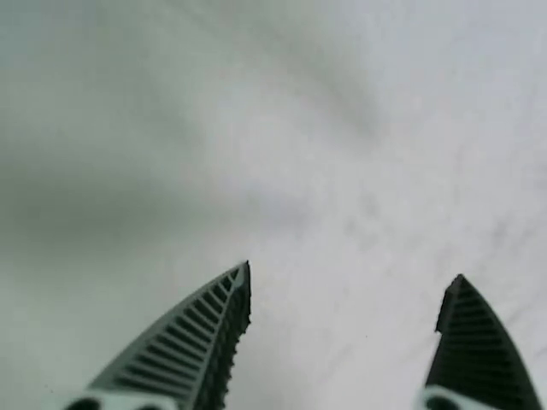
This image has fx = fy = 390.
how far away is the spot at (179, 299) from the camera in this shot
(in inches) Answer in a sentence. From where the picture was taken, the spot at (179, 299) is about 6.8 in away.
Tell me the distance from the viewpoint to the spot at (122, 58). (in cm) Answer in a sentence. Seen from the camera, the spot at (122, 58) lies at a depth of 12.2 cm.
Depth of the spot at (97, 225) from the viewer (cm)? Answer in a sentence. Seen from the camera, the spot at (97, 225) lies at a depth of 15.7 cm.
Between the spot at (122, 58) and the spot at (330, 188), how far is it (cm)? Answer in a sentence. A straight line from the spot at (330, 188) to the spot at (122, 58) would be 8.3 cm long.
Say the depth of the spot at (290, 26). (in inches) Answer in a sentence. Seen from the camera, the spot at (290, 26) lies at a depth of 4.5 in.
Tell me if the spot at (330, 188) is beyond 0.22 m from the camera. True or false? false
